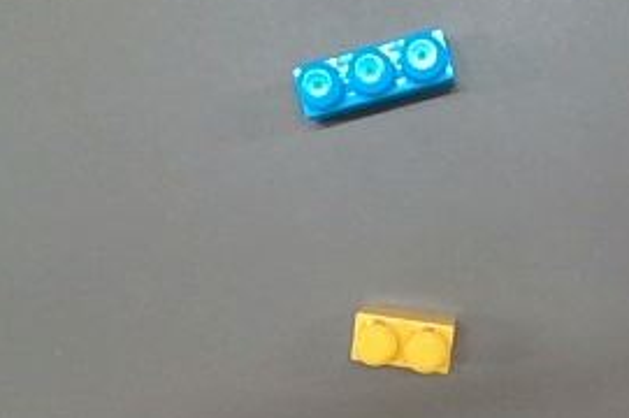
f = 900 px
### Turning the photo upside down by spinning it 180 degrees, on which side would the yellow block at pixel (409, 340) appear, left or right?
Left.

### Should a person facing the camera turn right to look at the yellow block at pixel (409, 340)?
No.

